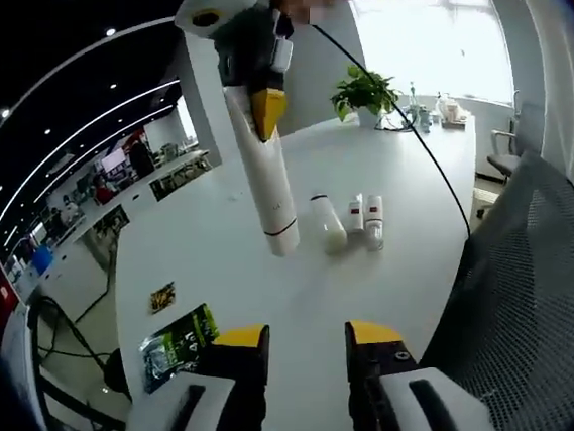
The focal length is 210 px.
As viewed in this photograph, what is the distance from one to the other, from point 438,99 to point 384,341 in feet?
5.59

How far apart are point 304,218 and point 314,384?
31.0 cm

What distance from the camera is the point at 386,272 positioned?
0.26 meters

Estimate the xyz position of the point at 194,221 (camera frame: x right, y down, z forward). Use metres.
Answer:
(-0.271, 0.015, 0.580)

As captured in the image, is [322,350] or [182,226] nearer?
[322,350]

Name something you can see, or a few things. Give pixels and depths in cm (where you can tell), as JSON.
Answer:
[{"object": "white table", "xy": [224, 264], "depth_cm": 37.0}, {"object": "potted plant", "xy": [363, 91], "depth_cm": 94.1}, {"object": "grey mesh chair", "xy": [537, 305]}, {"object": "long white tube", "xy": [265, 187], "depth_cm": 20.5}, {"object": "white bottle", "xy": [325, 224], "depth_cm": 32.7}]

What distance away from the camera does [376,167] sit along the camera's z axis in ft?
1.81

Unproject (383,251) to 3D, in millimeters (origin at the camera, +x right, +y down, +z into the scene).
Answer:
(142, 53, 289)

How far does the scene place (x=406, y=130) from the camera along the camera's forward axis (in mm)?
855

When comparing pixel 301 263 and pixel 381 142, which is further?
pixel 381 142

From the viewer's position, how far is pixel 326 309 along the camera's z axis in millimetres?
239

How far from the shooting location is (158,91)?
399.0 centimetres

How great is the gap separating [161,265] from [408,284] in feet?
1.62

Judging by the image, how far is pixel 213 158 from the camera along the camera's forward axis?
2844mm

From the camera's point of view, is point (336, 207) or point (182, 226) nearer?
point (336, 207)

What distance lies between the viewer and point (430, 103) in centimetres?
173.1

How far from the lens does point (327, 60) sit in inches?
89.75

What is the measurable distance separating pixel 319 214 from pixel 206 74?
2.85m
